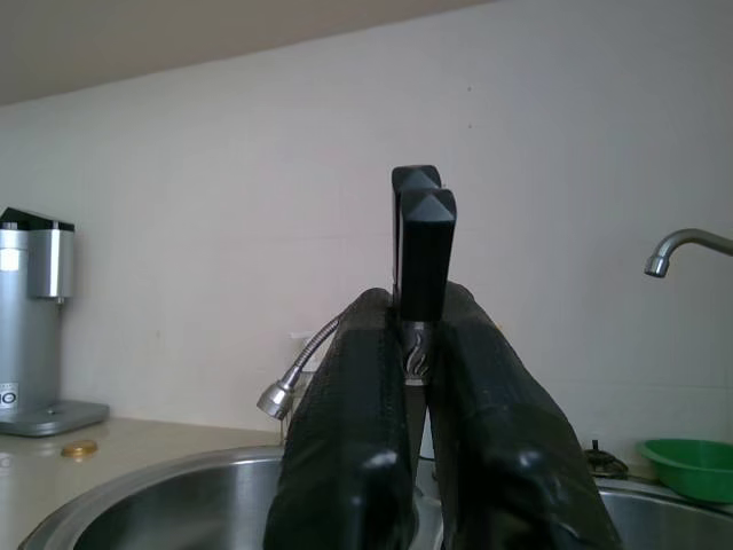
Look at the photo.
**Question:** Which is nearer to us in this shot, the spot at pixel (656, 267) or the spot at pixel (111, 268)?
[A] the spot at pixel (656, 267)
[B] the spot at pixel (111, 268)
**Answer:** A

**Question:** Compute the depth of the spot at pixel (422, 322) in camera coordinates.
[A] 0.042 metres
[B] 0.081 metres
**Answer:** B

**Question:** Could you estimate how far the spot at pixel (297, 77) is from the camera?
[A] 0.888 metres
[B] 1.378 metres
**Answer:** A

